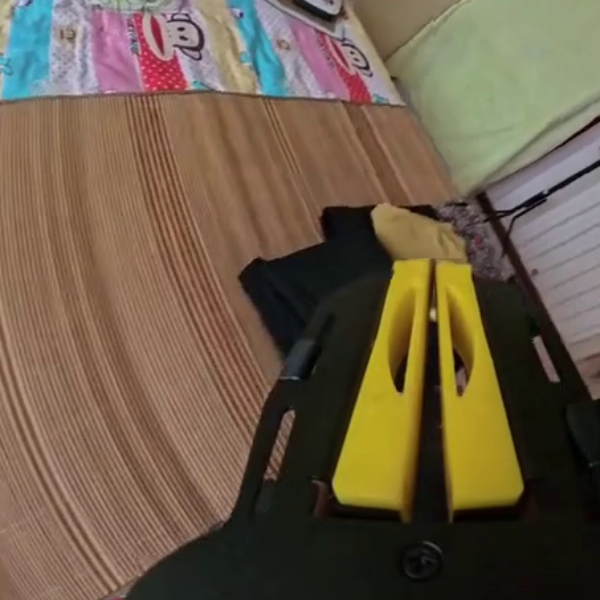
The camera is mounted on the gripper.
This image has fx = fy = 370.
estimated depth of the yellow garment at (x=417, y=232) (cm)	96
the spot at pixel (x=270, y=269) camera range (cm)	78
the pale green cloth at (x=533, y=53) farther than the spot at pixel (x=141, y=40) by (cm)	75
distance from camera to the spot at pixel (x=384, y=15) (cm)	167
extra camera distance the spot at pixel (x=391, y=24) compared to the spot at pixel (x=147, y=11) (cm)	89
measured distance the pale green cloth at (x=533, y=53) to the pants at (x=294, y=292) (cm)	208
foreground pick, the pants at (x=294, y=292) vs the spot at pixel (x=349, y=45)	pants at (x=294, y=292)
